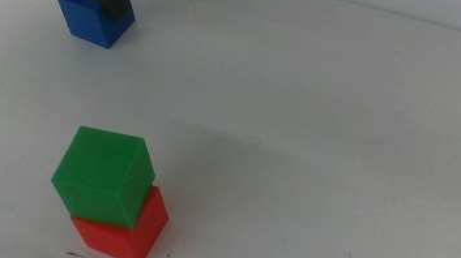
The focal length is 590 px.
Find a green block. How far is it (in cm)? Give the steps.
Pixel: (103, 175)
Endpoints: (60, 166), (149, 186)
Apparent size = √((149 - 60)² + (186 - 166)²) = 91 px
Actual size ≈ 6.7 cm
Depth = focal length · actual size / apparent size = 590 · 6.7 / 91 = 43.4 cm
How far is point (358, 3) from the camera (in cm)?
64.7
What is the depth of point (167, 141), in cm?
55.4
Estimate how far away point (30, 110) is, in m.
0.593
